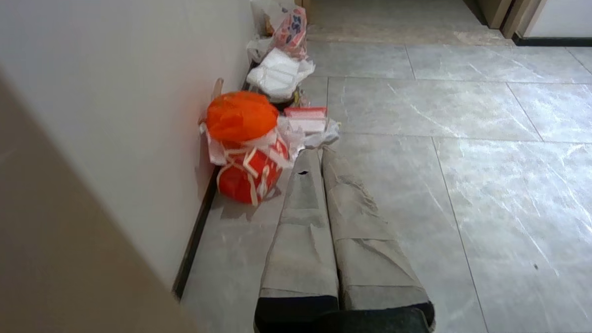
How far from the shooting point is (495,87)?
146.2 cm

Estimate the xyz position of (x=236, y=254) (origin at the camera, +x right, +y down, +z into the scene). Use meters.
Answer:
(-0.168, 0.249, 0.907)

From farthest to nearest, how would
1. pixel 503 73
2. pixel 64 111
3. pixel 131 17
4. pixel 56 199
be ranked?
1. pixel 503 73
2. pixel 131 17
3. pixel 64 111
4. pixel 56 199

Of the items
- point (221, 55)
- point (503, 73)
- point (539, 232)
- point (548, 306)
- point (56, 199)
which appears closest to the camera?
point (56, 199)

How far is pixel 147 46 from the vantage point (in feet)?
2.123

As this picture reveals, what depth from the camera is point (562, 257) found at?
34.72 inches

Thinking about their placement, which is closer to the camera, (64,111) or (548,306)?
(64,111)

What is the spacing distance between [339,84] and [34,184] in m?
1.392

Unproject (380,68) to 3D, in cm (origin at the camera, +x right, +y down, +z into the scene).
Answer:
(40.8, -47.4, 158.8)

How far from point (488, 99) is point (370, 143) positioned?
24.01 inches

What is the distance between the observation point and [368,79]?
5.008ft

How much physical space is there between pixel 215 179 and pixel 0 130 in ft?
2.916

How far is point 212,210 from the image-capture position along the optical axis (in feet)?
3.333

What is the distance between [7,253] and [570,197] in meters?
1.333

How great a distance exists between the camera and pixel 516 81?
4.869 feet

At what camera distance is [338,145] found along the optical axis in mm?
1205

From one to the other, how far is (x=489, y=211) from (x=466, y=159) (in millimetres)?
224

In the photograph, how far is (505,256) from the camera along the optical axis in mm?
885

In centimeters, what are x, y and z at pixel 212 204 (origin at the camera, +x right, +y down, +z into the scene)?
(-26.8, 12.2, 103.2)

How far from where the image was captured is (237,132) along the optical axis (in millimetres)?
842

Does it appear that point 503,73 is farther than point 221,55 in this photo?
Yes

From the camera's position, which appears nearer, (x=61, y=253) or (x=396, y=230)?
(x=61, y=253)

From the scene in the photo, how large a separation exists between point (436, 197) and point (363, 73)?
2.519ft
